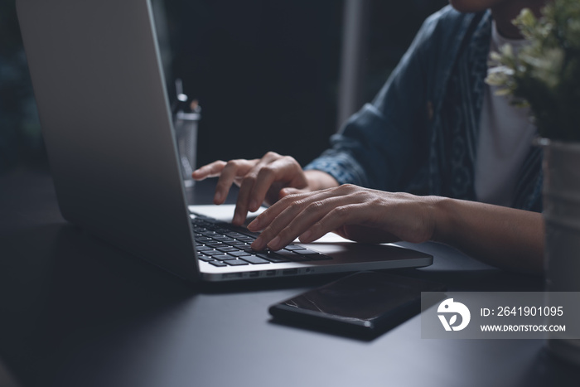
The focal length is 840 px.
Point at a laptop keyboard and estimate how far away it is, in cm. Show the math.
Position in the image: (238, 246)
Opposite edges: (195, 236), (331, 258)
Span in pixels = sqrt((331 - 195)^2 + (258 - 236)^2) = 138 px
Real span: about 11.4 cm
Depth = focal length * real span / span in pixels = 840 * 11.4 / 138 = 69.4 cm
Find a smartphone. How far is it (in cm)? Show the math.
Position in the image: (357, 303)
Opposite edges: (273, 316), (445, 288)
Span in pixels = sqrt((445 - 273)^2 + (316 - 288)^2) = 174 px
Real span: about 12.0 cm
Depth = focal length * real span / span in pixels = 840 * 12.0 / 174 = 57.9 cm
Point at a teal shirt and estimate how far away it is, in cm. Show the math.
Position in the image: (427, 120)
Opposite edges: (379, 188), (490, 16)
Span in pixels = sqrt((490 - 379)^2 + (188 - 16)^2) = 205 px
Real span: about 28.5 cm
Depth = focal length * real span / span in pixels = 840 * 28.5 / 205 = 116.8 cm
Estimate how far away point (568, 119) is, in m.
0.490
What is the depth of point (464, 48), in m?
1.128
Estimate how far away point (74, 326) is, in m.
0.559
